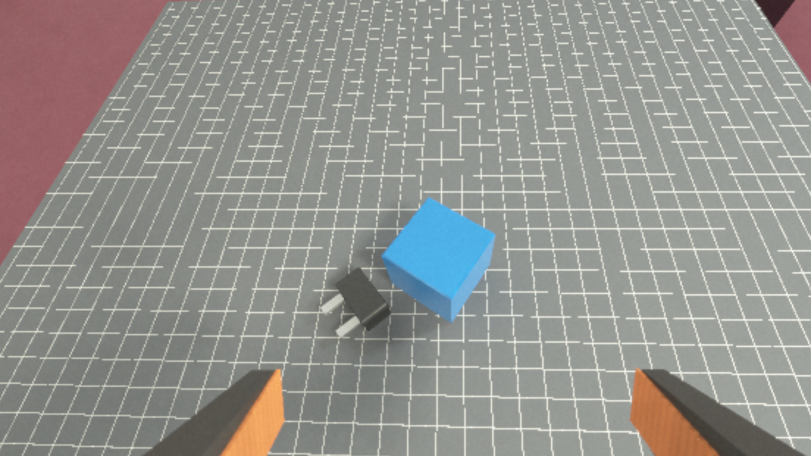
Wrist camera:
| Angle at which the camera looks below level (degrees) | 61° |
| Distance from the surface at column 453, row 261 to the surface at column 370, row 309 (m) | 0.072 metres |
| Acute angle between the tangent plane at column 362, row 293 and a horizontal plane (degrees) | 0° |
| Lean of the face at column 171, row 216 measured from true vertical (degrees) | 90° |
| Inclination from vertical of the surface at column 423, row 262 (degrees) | 90° |
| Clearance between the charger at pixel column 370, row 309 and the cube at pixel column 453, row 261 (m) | 0.014 metres |
